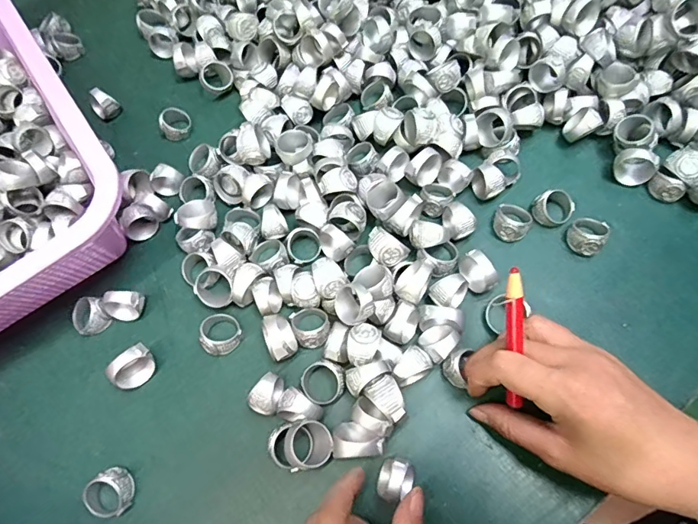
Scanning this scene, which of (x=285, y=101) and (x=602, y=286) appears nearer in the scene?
(x=602, y=286)

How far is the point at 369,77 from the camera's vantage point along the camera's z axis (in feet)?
1.21

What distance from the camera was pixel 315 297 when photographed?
0.969 feet

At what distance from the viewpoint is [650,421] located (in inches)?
8.45

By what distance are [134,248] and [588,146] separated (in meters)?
0.34

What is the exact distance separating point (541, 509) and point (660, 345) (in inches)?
4.94

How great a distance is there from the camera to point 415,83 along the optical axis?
35.1cm

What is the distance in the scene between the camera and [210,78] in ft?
1.30

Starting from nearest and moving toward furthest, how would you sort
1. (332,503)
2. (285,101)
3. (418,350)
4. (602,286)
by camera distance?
(332,503) → (418,350) → (602,286) → (285,101)

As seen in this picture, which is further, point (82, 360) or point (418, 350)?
point (82, 360)

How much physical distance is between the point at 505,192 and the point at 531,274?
0.203 feet

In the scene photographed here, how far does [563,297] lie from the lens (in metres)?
0.31

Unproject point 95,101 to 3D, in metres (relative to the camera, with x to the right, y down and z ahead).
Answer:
(-0.207, -0.131, 0.380)

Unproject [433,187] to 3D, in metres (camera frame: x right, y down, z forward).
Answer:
(0.061, -0.054, 0.336)

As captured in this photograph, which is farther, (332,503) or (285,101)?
(285,101)

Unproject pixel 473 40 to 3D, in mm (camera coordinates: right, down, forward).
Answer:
(93, -165, 348)

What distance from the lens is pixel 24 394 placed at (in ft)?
1.00

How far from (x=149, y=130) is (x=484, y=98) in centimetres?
26.8

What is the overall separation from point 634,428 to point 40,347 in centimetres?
35.7

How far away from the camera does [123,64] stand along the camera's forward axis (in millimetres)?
413

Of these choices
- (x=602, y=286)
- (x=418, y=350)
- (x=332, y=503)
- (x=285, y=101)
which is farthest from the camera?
(x=285, y=101)

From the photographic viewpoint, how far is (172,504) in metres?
0.27

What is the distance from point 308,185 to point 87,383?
0.20 m
